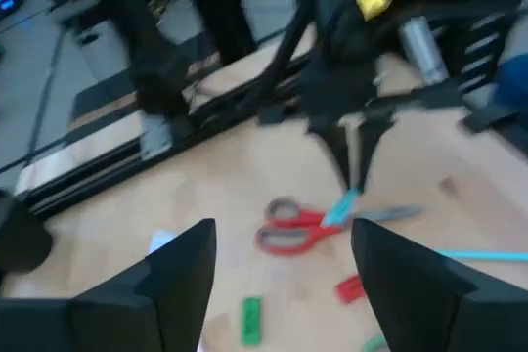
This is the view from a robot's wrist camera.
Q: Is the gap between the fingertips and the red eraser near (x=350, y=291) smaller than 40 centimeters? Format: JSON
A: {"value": true}
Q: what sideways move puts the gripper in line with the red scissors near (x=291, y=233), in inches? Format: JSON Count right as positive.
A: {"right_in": 1.2}
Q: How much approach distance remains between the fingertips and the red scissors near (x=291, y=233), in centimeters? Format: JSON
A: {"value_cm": 23.7}
